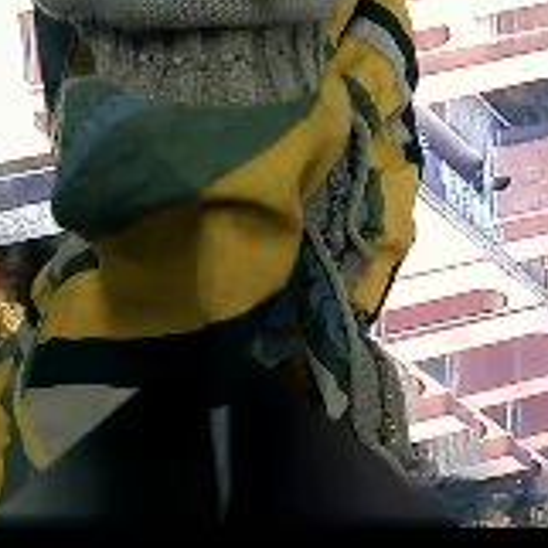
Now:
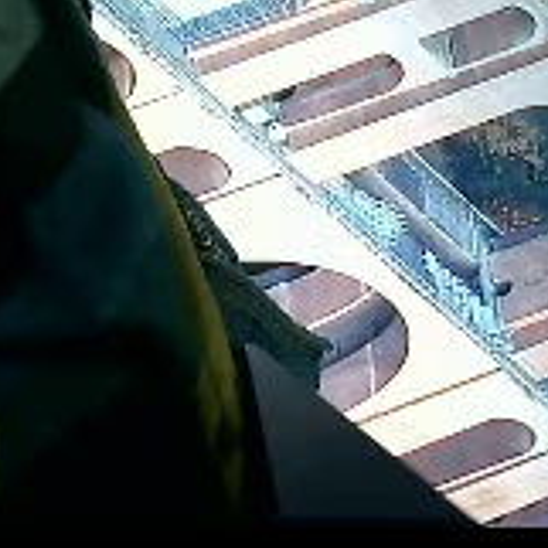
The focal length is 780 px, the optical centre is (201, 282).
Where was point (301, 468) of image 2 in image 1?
on the gripper
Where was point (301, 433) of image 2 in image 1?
on the gripper
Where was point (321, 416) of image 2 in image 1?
on the gripper
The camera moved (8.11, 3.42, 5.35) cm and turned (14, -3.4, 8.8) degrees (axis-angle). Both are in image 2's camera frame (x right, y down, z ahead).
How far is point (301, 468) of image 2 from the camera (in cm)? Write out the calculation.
In image 1: it moves with the camera, so can't triangulate
Depth ≈ 10.9 cm
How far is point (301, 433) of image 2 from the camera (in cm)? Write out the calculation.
In image 1: it moves with the camera, so can't triangulate
Depth ≈ 11.9 cm
